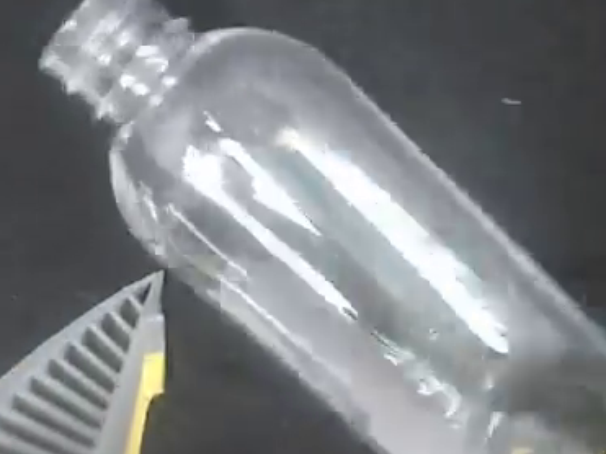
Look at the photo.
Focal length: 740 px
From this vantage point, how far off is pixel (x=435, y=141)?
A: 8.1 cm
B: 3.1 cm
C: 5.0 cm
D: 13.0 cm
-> D: 13.0 cm
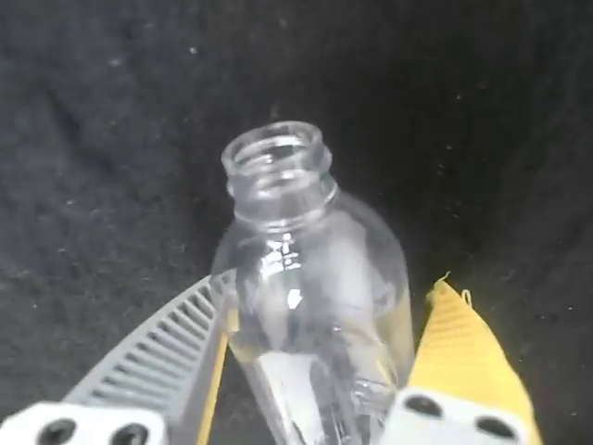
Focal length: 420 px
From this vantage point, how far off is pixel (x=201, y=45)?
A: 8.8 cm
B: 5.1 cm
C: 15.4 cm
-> A: 8.8 cm
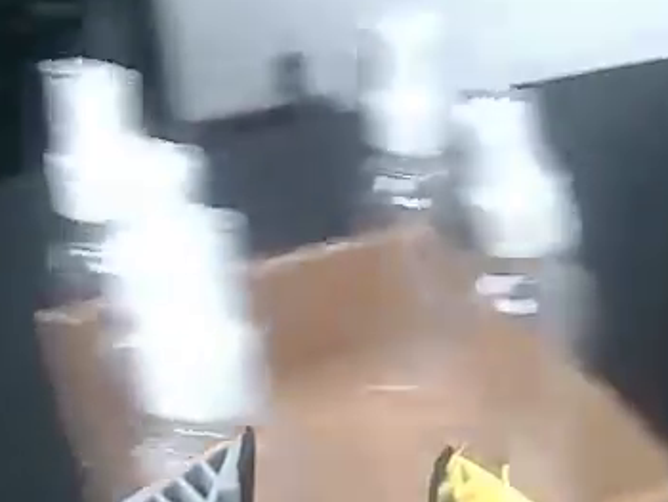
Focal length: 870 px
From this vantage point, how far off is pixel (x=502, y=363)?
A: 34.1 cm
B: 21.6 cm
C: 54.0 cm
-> A: 34.1 cm
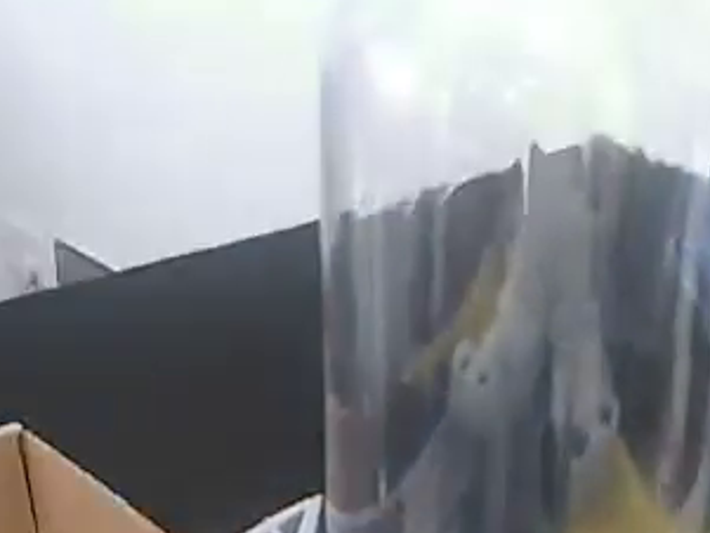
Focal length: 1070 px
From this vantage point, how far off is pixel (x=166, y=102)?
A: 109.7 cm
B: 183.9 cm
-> A: 109.7 cm
